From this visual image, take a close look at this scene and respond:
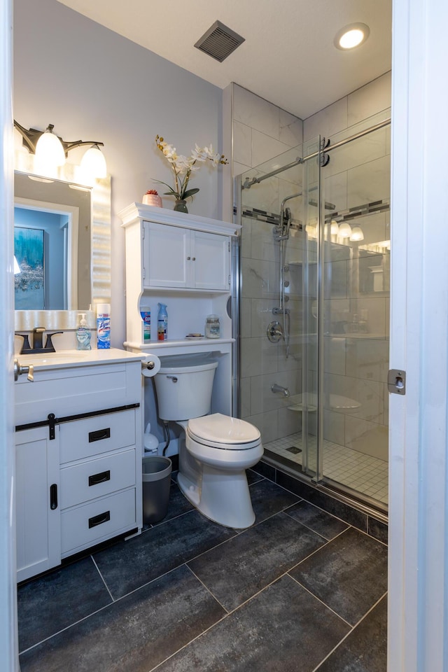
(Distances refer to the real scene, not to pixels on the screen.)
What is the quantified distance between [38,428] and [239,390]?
144 cm

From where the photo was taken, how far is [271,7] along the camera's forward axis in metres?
1.84

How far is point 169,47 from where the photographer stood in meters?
2.12

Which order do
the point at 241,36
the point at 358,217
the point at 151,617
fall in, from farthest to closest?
the point at 358,217 > the point at 241,36 > the point at 151,617

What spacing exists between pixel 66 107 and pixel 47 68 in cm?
19

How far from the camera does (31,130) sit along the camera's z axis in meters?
1.73

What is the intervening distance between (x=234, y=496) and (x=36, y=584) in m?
0.91

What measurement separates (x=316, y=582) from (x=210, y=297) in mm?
1719

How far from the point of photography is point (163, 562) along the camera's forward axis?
59.4 inches

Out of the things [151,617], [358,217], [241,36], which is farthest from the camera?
[358,217]

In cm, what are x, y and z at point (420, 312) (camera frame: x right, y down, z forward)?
(41, -5, 72)

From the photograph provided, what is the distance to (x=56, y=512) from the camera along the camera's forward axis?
1.42 metres

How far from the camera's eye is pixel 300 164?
2.25 metres

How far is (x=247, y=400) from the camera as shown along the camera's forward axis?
2553mm

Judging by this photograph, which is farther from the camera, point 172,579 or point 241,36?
point 241,36

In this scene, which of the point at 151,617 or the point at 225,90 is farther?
the point at 225,90

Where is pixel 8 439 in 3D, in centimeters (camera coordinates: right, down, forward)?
(-38, 18, 60)

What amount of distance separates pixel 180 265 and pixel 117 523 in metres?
1.39

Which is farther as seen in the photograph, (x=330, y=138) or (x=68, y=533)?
(x=330, y=138)

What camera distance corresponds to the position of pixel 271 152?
2717mm

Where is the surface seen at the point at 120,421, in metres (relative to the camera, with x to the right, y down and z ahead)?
(-0.48, 0.40, 1.62)

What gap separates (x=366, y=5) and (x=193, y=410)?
7.85 feet

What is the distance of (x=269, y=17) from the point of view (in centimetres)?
190
